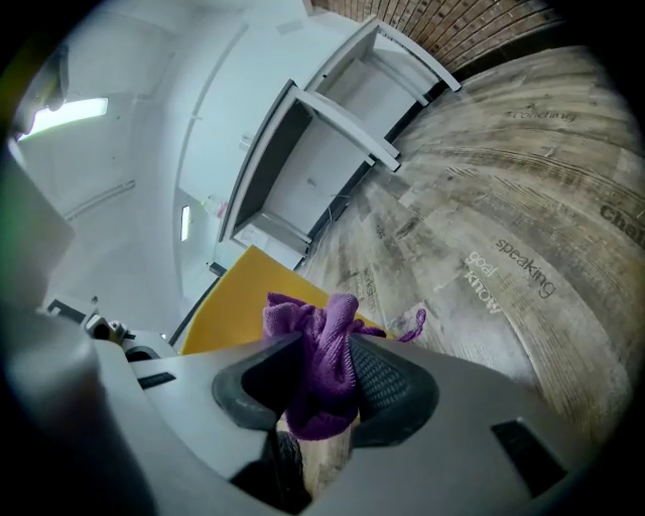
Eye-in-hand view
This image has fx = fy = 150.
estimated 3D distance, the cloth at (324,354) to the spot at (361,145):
1.61 m.
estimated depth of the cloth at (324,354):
0.10 m.
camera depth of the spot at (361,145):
1.20 m.
